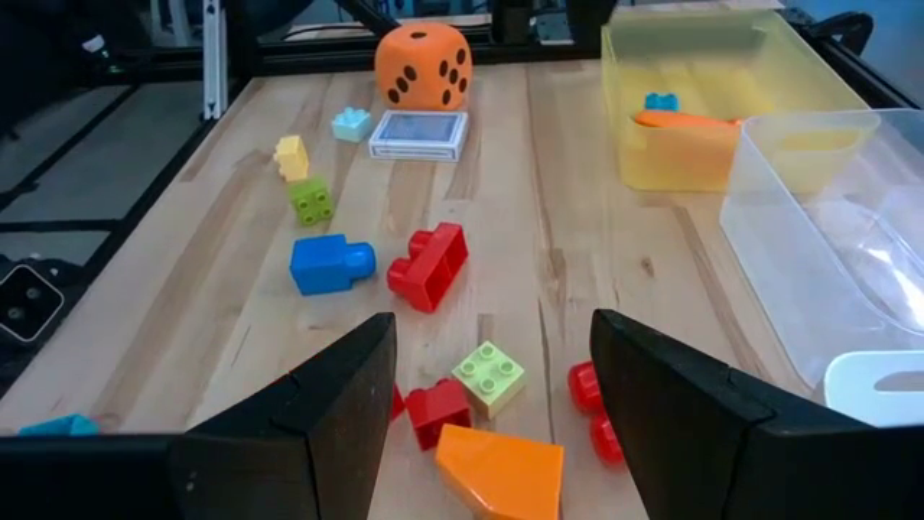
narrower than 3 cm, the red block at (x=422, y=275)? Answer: No
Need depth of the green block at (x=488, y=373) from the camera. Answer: 27.9 cm
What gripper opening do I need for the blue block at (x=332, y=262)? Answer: 4.1 cm
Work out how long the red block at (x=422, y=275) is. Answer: 6.7 cm
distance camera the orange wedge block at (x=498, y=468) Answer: 22.8 cm
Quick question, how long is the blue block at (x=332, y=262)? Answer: 6.1 cm
